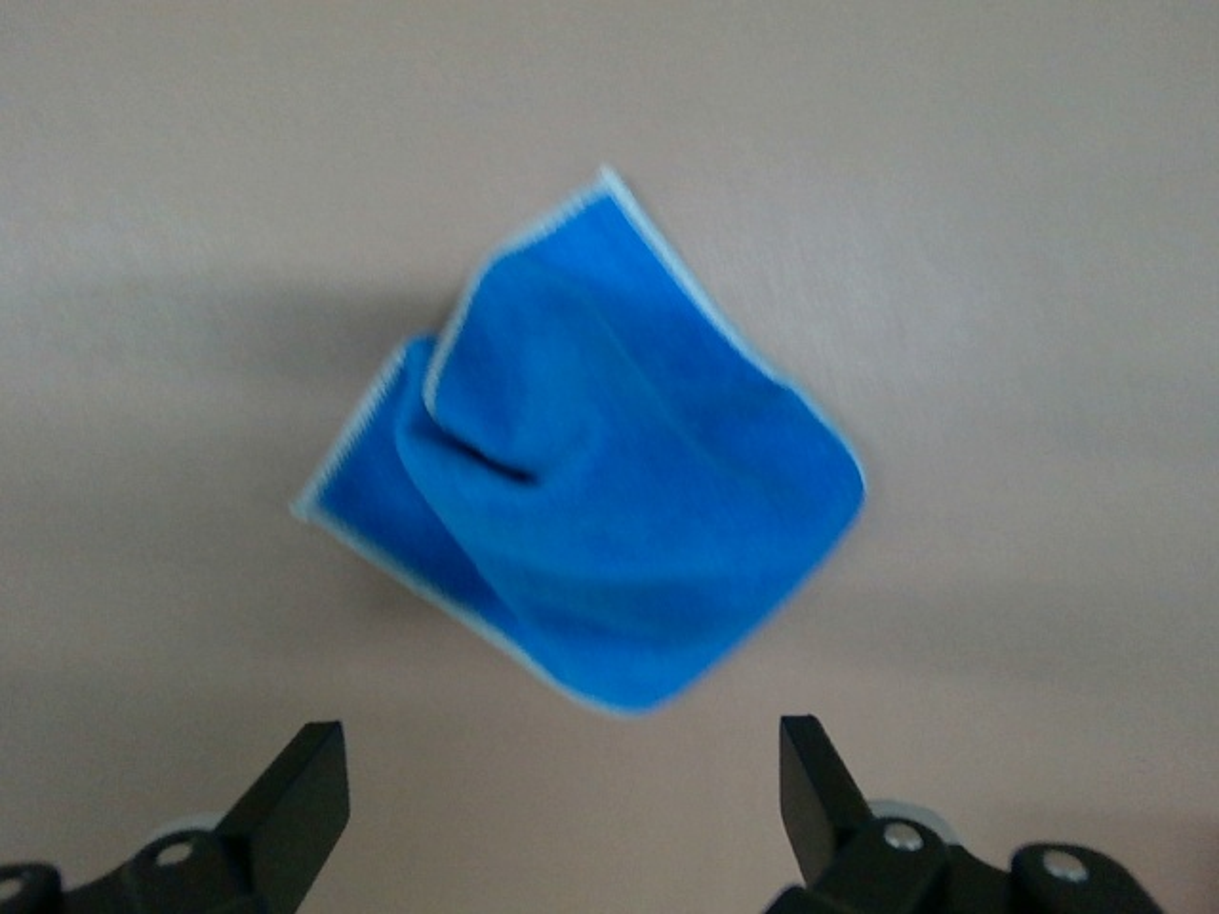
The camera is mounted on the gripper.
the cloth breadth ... 14.9cm.
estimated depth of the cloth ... 24.4cm.
